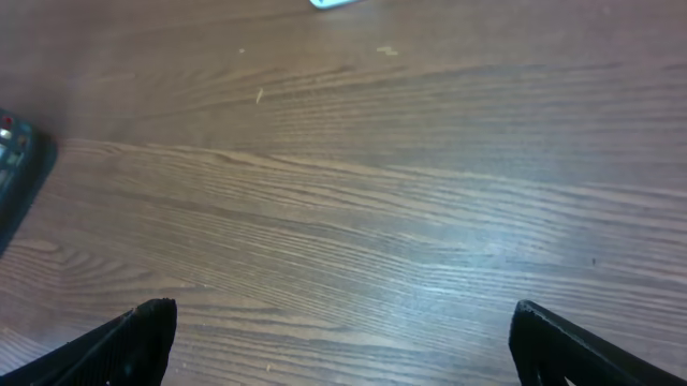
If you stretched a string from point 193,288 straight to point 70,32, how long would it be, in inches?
24.3in
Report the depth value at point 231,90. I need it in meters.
0.471m
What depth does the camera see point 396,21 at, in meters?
0.414m
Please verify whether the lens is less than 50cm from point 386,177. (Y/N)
Y
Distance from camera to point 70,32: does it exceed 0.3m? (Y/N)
Y
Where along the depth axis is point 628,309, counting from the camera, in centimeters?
26.0cm
